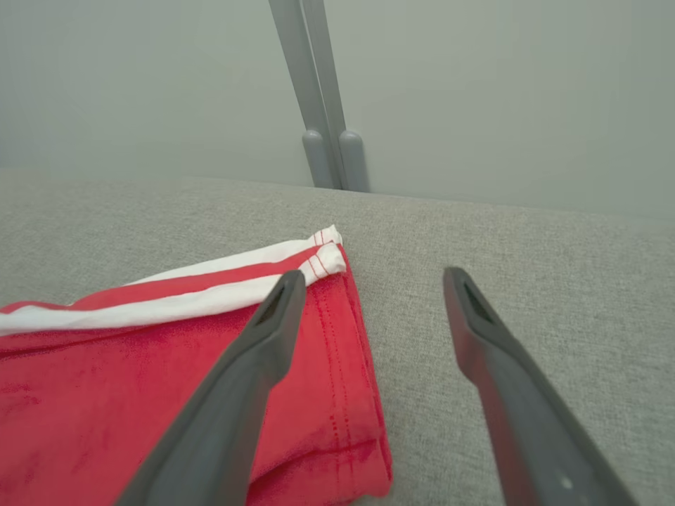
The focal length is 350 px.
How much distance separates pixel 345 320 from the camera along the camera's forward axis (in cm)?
17.9

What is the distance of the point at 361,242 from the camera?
24.2 centimetres

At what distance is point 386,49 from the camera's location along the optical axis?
465 millimetres

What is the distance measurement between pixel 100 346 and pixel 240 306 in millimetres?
77

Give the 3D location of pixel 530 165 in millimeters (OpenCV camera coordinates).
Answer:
(301, -137, 520)

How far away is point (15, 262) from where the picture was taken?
0.940ft

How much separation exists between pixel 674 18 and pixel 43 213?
2.209 ft

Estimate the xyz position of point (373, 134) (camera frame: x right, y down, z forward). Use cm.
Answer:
(6.0, -19.7, 57.4)

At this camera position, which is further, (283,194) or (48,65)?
(48,65)

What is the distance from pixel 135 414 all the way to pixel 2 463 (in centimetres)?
5.6

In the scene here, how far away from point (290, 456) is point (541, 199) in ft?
1.899

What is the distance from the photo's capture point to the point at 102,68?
2.097 ft

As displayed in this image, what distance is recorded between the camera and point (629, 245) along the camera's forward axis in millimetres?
205

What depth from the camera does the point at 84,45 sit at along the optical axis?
2.010 ft

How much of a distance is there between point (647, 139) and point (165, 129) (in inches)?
32.03

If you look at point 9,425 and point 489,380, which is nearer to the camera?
point 489,380

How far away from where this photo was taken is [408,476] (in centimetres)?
14.2

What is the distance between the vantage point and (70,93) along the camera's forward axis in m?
0.710

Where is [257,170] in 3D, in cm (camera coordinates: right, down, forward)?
(-16.0, -16.8, 72.0)

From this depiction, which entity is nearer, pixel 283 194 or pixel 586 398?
pixel 586 398

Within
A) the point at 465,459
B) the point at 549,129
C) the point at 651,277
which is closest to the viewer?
the point at 465,459

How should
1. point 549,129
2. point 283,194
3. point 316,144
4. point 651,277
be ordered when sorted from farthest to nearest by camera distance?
point 316,144
point 549,129
point 283,194
point 651,277

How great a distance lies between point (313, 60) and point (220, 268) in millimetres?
422
